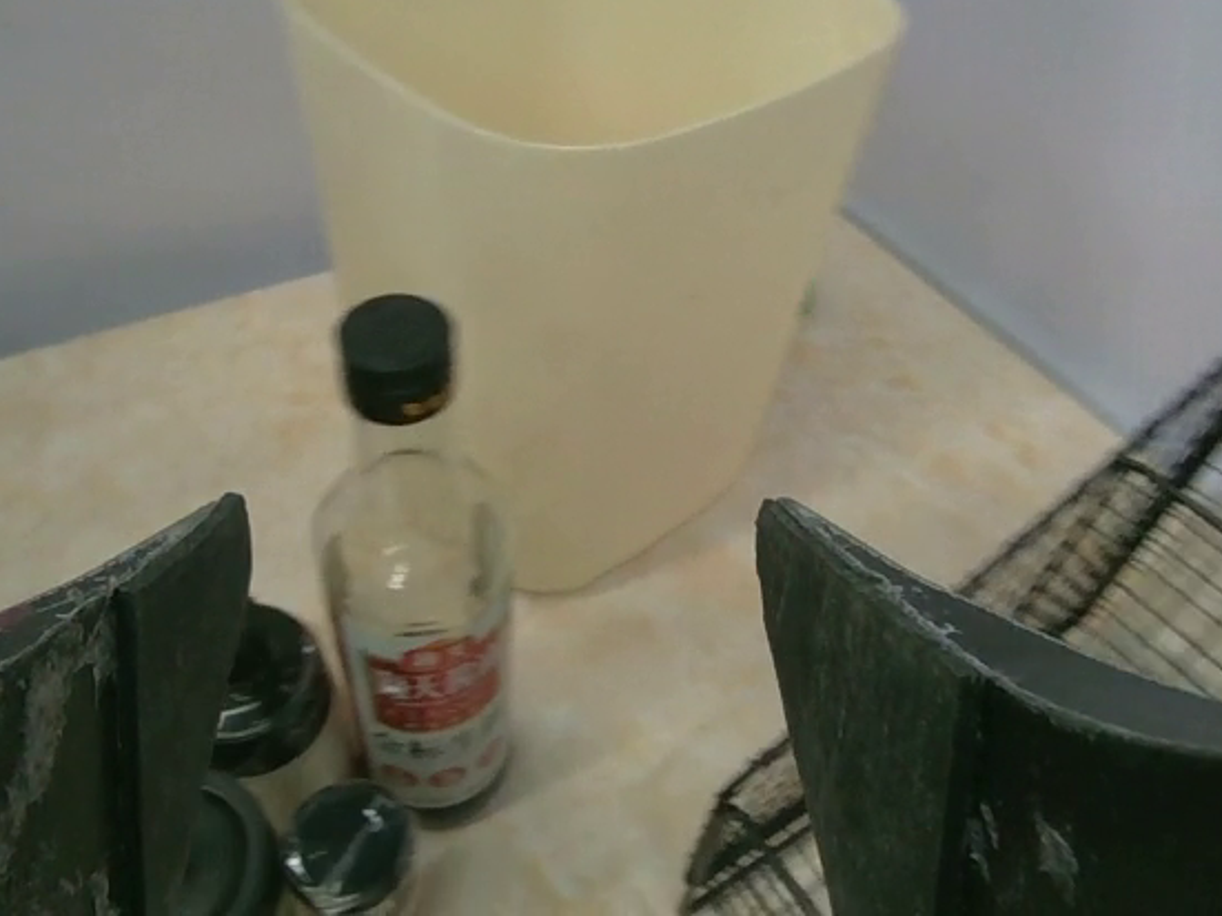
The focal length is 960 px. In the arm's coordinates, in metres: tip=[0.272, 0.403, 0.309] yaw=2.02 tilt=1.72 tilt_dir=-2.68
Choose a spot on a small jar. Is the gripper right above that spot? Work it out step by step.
Small jar: pixel (349, 850)
Going straight down, the gripper lands: below the image
Offset right in the image ≈ -0.041 m
Offset up in the image ≈ 0.028 m
Image right, in the arm's axes = (cos(yaw), sin(yaw)) = (cos(2.02), sin(2.02)) = (-0.434, 0.901)
Image up, in the arm's axes = (-sin(yaw), cos(yaw)) = (-0.901, -0.434)
Move = offset right · image right + offset up · image up = -0.041 · (-0.434, 0.901) + 0.028 · (-0.901, -0.434) = (-0.007, -0.049) m
Target = tip + move = (0.272, 0.403) + (-0.007, -0.049) = (0.265, 0.354) m
Length of the move = √((-0.007)² + (-0.049)²) = 0.049 m
Lined up (within 0.02 m)? 0.049 ≥ 0.02, so no
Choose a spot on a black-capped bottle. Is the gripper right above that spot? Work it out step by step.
Black-capped bottle: pixel (406, 522)
Going straight down, the gripper lands: below the image
Offset right in the image ≈ -0.026 m
Offset up in the image ≈ 0.086 m
Image right, in the arm's axes = (cos(yaw), sin(yaw)) = (cos(2.02), sin(2.02)) = (-0.434, 0.901)
Image up, in the arm's axes = (-sin(yaw), cos(yaw)) = (-0.901, -0.434)
Move = offset right · image right + offset up · image up = -0.026 · (-0.434, 0.901) + 0.086 · (-0.901, -0.434) = (-0.066, -0.061) m
Target = tip + move = (0.272, 0.403) + (-0.066, -0.061) = (0.206, 0.342) m
Length of the move = √((-0.066)² + (-0.061)²) = 0.090 m
Lined up (within 0.02 m)? 0.090 ≥ 0.02, so no
